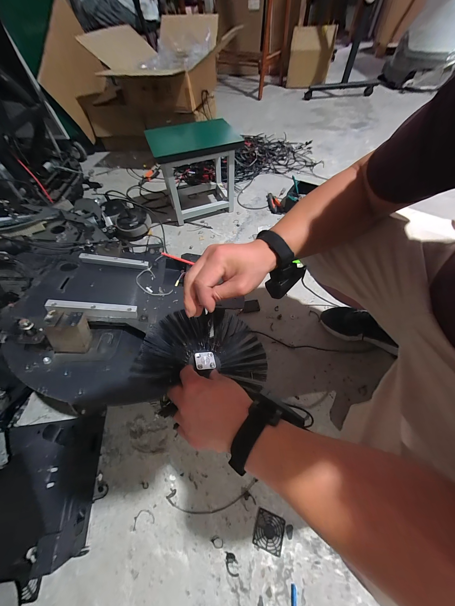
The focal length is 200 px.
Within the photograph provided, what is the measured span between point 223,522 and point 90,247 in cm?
81.0

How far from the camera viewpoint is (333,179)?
0.333 metres

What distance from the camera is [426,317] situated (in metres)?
0.310

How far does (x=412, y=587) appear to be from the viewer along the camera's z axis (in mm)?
144

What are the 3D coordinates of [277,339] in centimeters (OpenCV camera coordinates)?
(16.7, 12.1, 67.7)

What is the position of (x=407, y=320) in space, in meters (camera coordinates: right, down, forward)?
(0.280, 0.028, 0.318)

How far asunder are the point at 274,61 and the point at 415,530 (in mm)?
2998

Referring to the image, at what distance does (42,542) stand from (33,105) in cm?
146.7

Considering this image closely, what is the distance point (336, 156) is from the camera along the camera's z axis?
1266 millimetres

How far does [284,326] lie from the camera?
0.700 metres

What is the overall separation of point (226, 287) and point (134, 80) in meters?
1.325

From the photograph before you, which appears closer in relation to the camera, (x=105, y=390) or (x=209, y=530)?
(x=105, y=390)

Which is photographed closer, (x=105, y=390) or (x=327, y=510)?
(x=327, y=510)

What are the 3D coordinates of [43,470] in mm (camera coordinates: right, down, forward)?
(-399, 364, 444)

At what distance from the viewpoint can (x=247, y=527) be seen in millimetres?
453

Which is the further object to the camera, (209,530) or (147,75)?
(147,75)

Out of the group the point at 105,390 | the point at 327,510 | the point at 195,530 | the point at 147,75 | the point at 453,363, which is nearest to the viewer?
the point at 327,510

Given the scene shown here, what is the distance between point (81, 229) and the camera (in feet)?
2.578

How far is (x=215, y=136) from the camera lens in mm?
903

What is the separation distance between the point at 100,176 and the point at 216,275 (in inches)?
56.40

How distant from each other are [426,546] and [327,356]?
52.1 cm

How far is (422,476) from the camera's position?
188 millimetres

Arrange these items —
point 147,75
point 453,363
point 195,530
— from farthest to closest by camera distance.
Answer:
point 147,75
point 195,530
point 453,363
